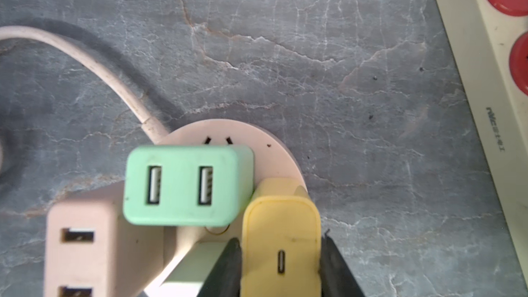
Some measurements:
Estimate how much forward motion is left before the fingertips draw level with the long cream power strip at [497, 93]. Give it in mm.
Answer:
That'd be 66 mm.
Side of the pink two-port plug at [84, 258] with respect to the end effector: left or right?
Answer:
That's left.
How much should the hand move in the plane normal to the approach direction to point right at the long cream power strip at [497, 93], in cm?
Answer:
It's 12.4 cm right and 3.8 cm up.
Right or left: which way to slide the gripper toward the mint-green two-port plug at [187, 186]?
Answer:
It's left for the mint-green two-port plug at [187, 186].
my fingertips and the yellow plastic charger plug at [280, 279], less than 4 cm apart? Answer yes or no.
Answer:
Yes.
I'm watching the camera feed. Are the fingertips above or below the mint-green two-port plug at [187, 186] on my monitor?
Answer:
In the picture, the fingertips are below the mint-green two-port plug at [187, 186].
